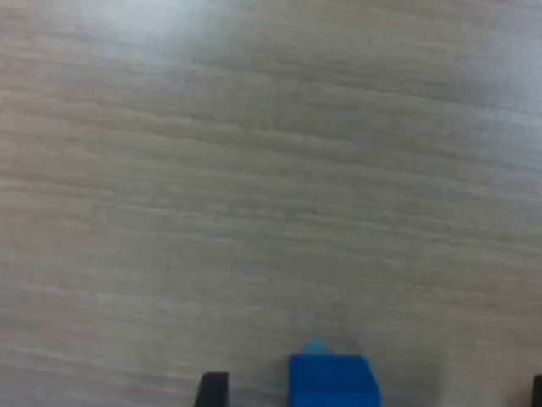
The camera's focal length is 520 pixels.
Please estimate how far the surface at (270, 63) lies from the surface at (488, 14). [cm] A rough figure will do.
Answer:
Roughly 7 centimetres in a straight line.
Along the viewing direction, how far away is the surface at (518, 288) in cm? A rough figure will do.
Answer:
17 centimetres from the camera.
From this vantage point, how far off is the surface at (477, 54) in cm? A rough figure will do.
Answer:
It's about 16 centimetres away.
